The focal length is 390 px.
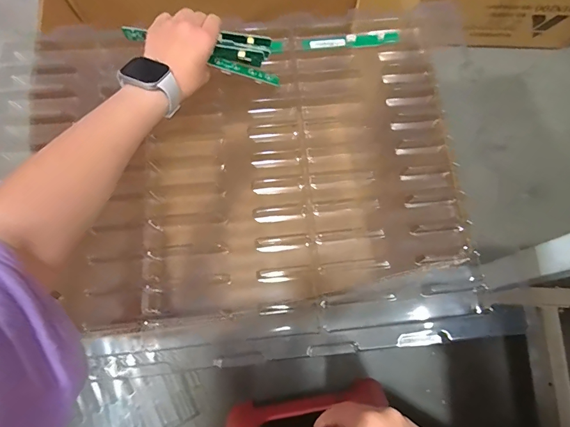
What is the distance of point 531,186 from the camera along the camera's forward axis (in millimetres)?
1116

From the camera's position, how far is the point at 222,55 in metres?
0.51

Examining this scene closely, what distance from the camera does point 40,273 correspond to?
308 mm

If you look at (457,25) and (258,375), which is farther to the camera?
(457,25)

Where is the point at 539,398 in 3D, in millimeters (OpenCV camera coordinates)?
(586, 426, 869)

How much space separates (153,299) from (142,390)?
58.9 centimetres

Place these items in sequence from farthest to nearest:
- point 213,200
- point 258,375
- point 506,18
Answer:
1. point 506,18
2. point 258,375
3. point 213,200

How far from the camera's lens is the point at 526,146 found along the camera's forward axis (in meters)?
1.13

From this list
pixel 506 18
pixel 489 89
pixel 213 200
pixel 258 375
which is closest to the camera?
pixel 213 200

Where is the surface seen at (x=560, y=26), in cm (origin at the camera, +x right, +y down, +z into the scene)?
(78.2, -53.0, 106.6)

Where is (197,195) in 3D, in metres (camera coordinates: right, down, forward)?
(-0.111, -0.023, 0.513)

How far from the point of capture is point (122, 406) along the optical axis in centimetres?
91.2

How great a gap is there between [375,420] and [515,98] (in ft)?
3.79

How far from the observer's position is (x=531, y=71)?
1099 mm

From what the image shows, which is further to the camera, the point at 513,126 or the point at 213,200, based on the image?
the point at 513,126

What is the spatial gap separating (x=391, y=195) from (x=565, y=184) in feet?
2.74

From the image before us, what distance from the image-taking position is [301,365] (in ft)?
3.12

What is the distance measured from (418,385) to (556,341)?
1.069ft

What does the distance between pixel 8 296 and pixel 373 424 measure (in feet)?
0.90

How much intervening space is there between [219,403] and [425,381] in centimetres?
49.2

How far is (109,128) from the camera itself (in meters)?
0.39

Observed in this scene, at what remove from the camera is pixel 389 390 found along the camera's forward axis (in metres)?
0.94

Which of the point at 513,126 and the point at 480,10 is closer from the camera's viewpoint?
the point at 480,10
